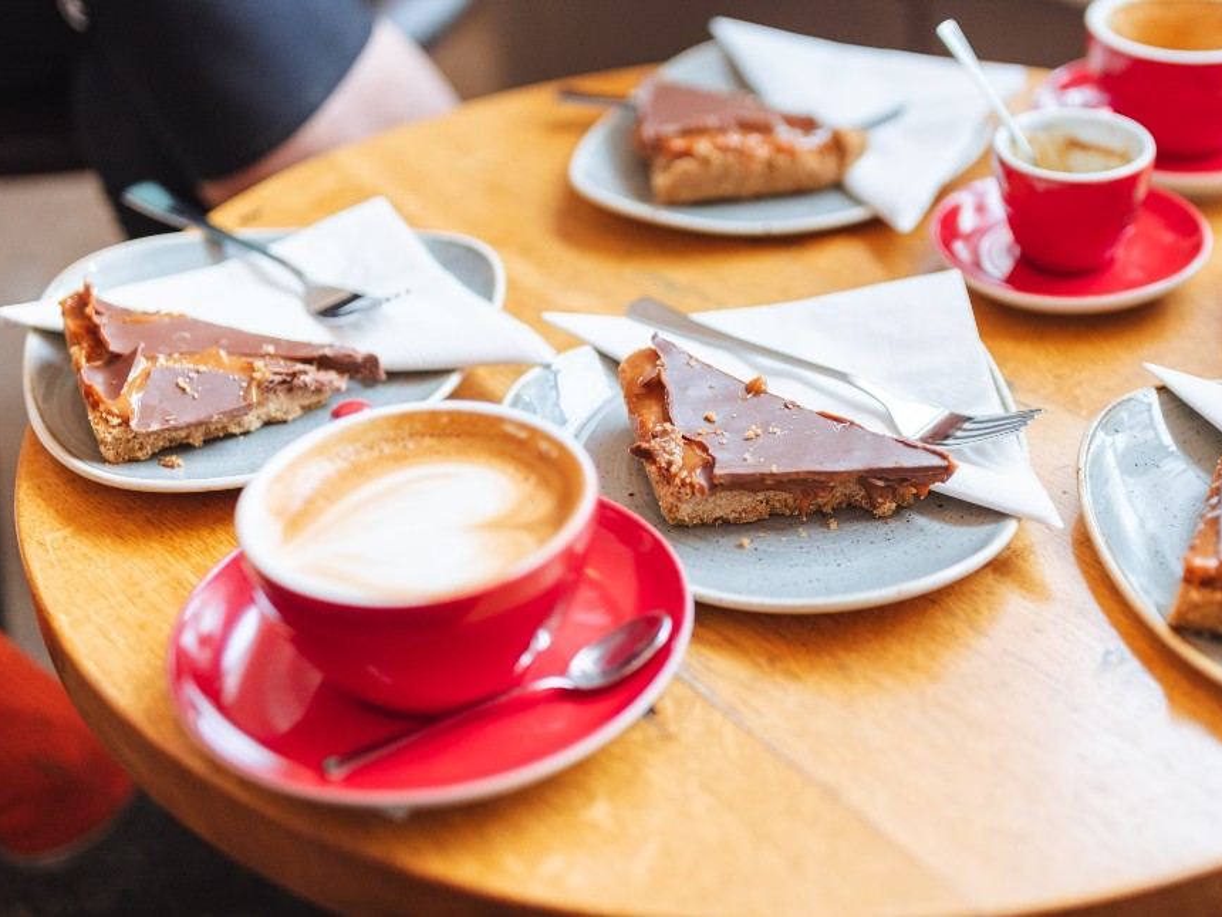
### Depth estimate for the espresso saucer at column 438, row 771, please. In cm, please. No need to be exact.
~56 centimetres

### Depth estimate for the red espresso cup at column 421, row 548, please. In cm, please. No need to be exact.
~57 centimetres

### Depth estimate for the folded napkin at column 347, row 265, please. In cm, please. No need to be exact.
~82 centimetres

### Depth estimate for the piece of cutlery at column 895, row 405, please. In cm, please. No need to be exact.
~72 centimetres

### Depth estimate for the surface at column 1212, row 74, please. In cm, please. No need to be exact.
~90 centimetres

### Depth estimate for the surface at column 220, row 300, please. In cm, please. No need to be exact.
~79 centimetres

